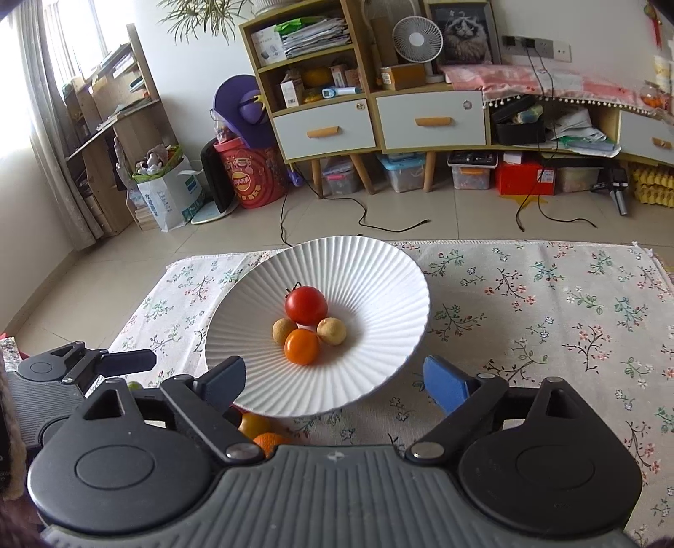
- Give me the range from the camera to the surface at (357, 133). I need it in millimetres. Format: JSON
- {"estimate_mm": 1021}
- Depth reading at the surface at (145, 65) in millimetres? Format: JSON
- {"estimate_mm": 1190}
- what is distance of the surface at (503, 492) to the camera
I need it in millimetres. Format: JSON
- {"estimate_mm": 40}
